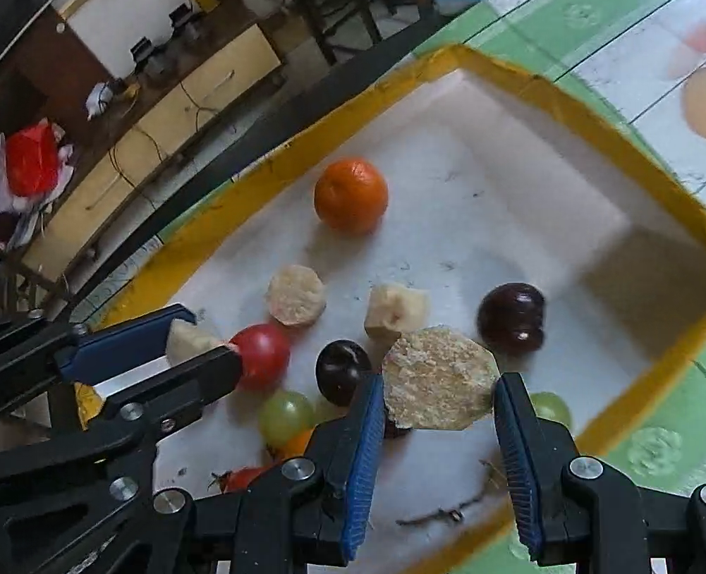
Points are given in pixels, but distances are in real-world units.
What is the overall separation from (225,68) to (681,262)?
5.439 ft

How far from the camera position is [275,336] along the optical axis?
0.200 metres

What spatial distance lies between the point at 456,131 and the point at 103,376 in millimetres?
203

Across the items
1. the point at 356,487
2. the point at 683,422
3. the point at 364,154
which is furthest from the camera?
the point at 364,154

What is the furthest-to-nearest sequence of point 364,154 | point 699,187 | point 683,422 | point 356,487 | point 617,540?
point 364,154 → point 699,187 → point 683,422 → point 356,487 → point 617,540

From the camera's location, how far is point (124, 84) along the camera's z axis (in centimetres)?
153.7

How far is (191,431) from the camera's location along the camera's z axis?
0.221 m

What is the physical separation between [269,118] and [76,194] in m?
1.598

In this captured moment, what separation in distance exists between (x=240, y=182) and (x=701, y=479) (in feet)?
0.831

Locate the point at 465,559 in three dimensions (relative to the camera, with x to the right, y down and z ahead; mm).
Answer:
(30, 82, 109)

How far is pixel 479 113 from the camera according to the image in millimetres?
214

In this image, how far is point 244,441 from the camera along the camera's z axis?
0.206m

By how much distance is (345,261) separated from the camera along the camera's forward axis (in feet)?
0.713

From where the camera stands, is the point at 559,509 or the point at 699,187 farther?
the point at 699,187

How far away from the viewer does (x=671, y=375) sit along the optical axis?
109 millimetres

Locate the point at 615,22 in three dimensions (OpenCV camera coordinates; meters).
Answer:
(0.145, -0.156, 0.184)

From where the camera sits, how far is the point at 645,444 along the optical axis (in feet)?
0.447

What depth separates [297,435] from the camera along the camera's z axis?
175mm

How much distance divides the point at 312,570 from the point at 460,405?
12.2cm

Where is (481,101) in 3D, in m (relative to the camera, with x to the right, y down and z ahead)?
(0.067, -0.102, 0.215)

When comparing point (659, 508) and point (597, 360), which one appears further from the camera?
point (597, 360)

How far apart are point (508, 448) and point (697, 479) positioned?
0.362 feet
